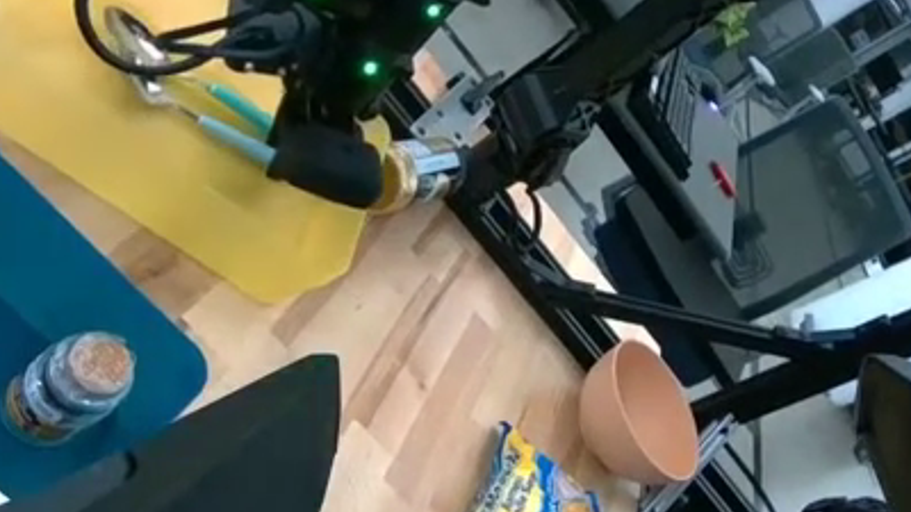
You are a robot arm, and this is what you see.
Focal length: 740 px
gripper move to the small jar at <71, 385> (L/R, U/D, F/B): left by 22.1 centimetres; down by 11.3 centimetres; forward by 19.3 centimetres
